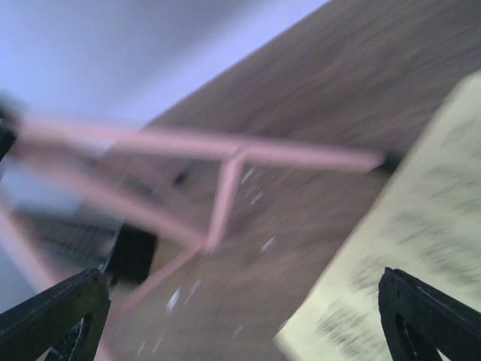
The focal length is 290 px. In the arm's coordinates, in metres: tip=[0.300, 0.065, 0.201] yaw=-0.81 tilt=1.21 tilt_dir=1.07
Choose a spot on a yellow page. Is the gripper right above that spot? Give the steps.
Yellow page: pixel (422, 227)
Where the gripper would land: (408, 353)
Error right in the image: about 0.039 m
Error up in the image: about 0.086 m
Image right, in the arm's axes = (cos(yaw), sin(yaw)) = (cos(-0.81), sin(-0.81)) = (0.689, -0.724)
Image up, in the arm's axes = (-sin(yaw), cos(yaw)) = (0.724, 0.689)
Move = error right * image right + error up * image up = 0.039 * (0.689, -0.724) + 0.086 * (0.724, 0.689) = (0.089, 0.031) m
Goal = tip + move = (0.300, 0.065) + (0.089, 0.031) = (0.389, 0.096) m
Length of the move = sqrt(0.089^2 + 0.031^2) = 0.094 m
Lined up (within 0.02 m)? 0.094 >= 0.02, so no
